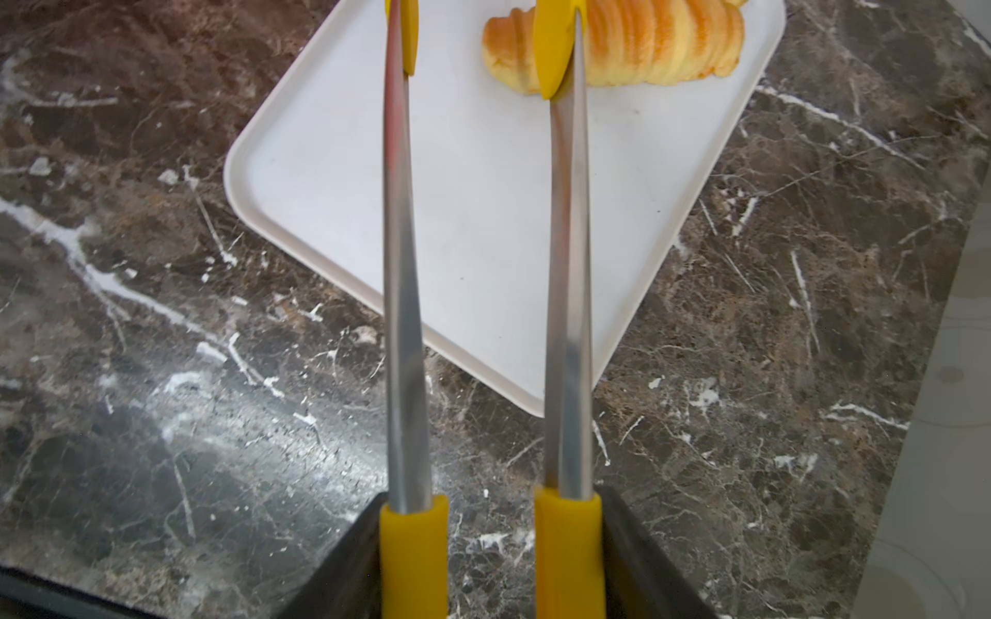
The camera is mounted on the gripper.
With respect to the gripper tips, the lateral displacement of the ridged stick at (654, 48) is 0.112m to the right.
The fingertips would draw even with the ridged stick at (654, 48) after a forward move of 0.236m.
In the end effector frame, the vertical misalignment between the approach axis and the ridged stick at (654, 48) is 0.132m up.
